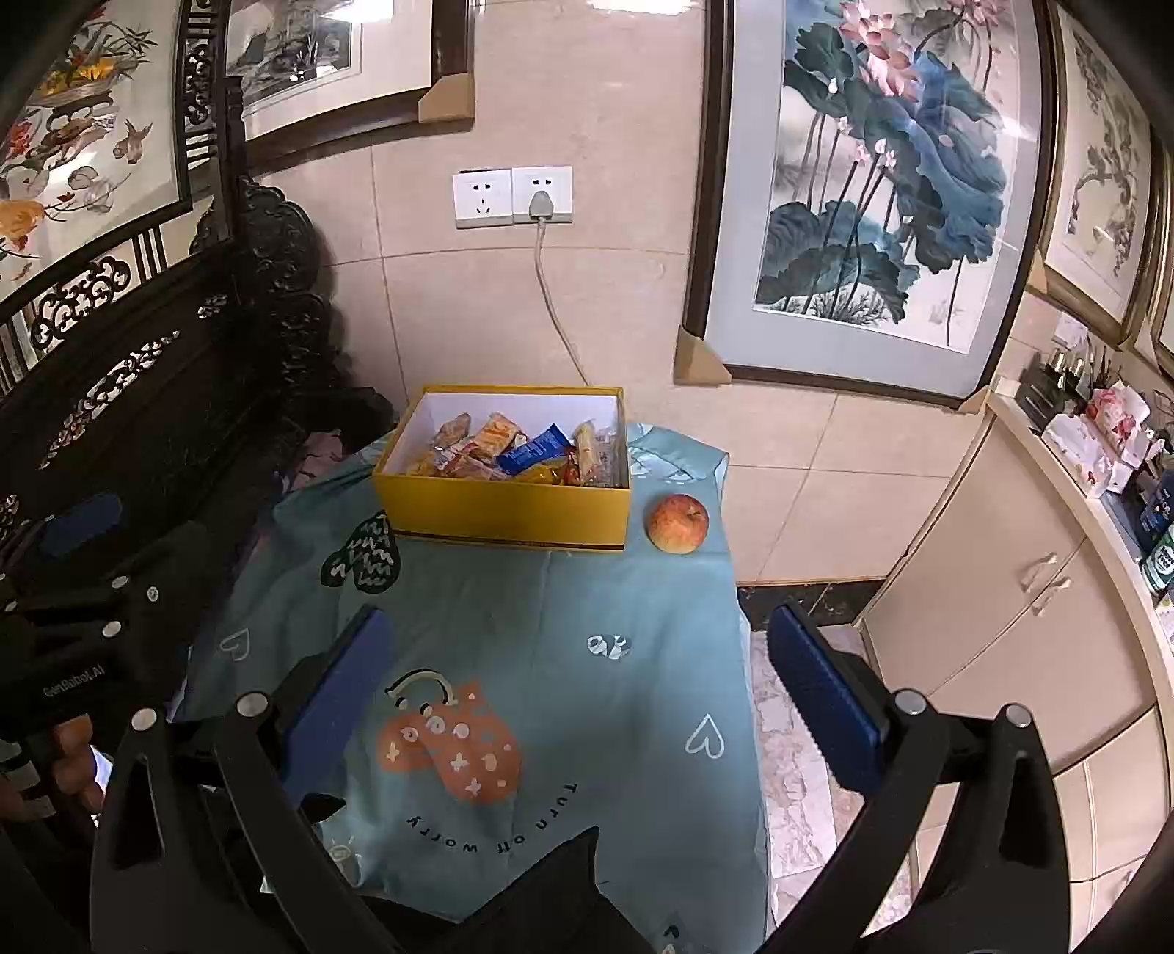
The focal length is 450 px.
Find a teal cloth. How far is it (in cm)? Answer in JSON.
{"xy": [551, 632], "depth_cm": 50.3}
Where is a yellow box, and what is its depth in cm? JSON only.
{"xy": [507, 507], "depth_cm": 53.8}
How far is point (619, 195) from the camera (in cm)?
53.3
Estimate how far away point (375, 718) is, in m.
0.40
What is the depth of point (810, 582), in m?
1.15
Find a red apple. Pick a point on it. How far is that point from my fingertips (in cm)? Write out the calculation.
Where the fingertips would meet: pixel (585, 603), depth ≈ 12.9 cm
Red apple: pixel (677, 522), depth ≈ 55.4 cm
Forward = object depth - fingertip depth = 55.4 - 12.9 = 42.5 cm
Right of the fingertips ≈ 11.9 cm
Down from the fingertips ≈ 1.7 cm
Distance = sqrt(forward^2 + right^2 + down^2) = sqrt(42.5^2 + 11.9^2 + 1.7^2) = 44.2 cm
